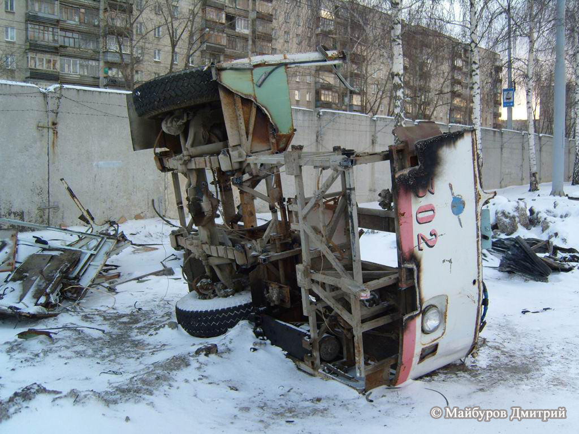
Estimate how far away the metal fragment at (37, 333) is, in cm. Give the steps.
Edge pixels: (16, 334), (52, 334)
Physical size ~ 32.9 cm
Apparent size = 52 - 16 = 36 px
Focal length ~ 590 px
Depth = focal length * physical size / apparent size = 590 * 32.9 / 36 = 539.2 cm
